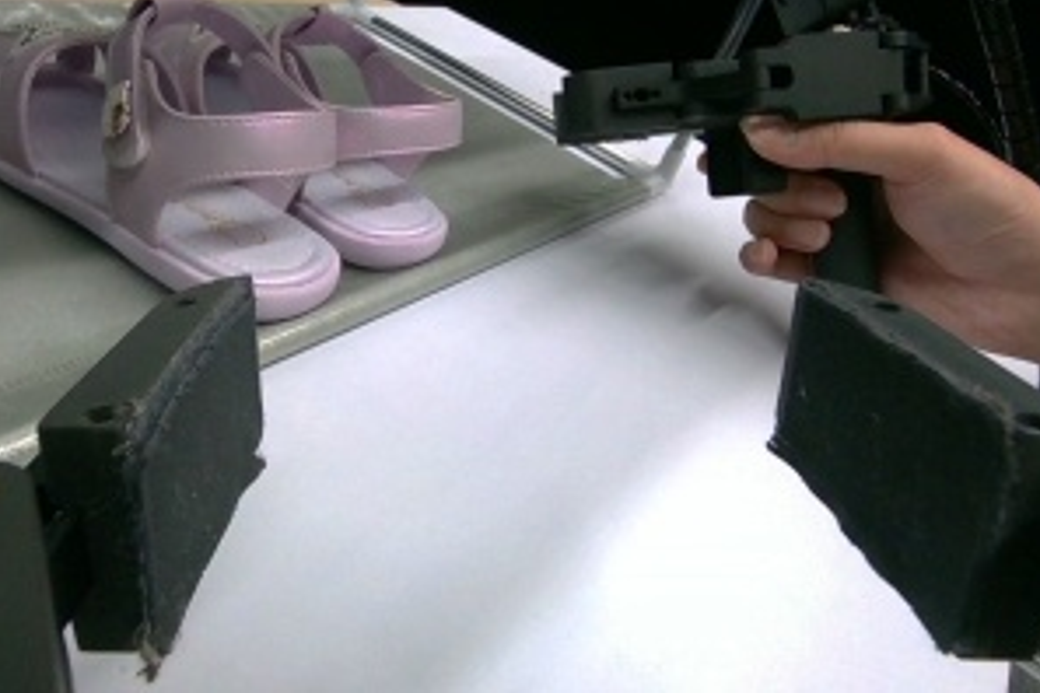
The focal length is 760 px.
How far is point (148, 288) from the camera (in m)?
0.23
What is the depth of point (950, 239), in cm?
28.5
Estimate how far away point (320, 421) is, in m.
0.21
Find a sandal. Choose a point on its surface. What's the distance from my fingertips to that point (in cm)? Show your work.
Where the fingertips would meet: at (519, 323), depth ~ 11.4 cm
Sandal: at (180, 187), depth ~ 21.0 cm
Ahead = object depth - fingertip depth = 21.0 - 11.4 = 9.6 cm
Right of the fingertips ~ -8.5 cm
Down from the fingertips ~ -3.1 cm
Total distance = sqrt(ahead**2 + right**2 + down**2) = sqrt(9.6**2 + (-8.5)**2 + (-3.1)**2) = 13.2 cm
